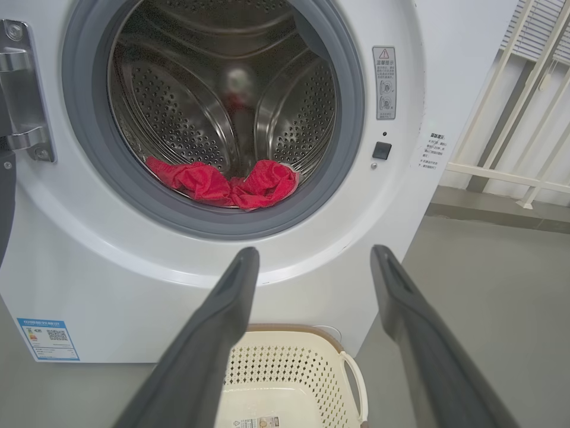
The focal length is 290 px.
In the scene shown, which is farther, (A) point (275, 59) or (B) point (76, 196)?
(A) point (275, 59)

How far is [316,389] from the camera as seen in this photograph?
544 millimetres

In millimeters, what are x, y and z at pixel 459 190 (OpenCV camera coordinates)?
(965, -131, 1523)

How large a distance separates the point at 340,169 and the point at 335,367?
35.8 cm

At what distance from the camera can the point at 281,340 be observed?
0.526 m

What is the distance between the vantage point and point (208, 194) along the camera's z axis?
45.6 cm

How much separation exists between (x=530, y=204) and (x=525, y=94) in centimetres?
63.5

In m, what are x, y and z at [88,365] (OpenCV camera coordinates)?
(-0.353, 0.272, 0.532)

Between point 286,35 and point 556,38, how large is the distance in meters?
1.377

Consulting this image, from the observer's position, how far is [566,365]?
0.778m

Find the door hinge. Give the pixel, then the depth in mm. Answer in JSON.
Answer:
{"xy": [17, 88], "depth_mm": 298}

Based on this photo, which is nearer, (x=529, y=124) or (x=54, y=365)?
(x=54, y=365)

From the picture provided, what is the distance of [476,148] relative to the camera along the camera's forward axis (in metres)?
1.416

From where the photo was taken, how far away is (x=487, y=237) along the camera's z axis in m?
1.401

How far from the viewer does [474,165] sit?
1454 mm

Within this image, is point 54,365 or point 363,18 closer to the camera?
point 363,18

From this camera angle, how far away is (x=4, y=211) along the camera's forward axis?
0.966ft

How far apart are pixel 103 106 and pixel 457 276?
46.61 inches
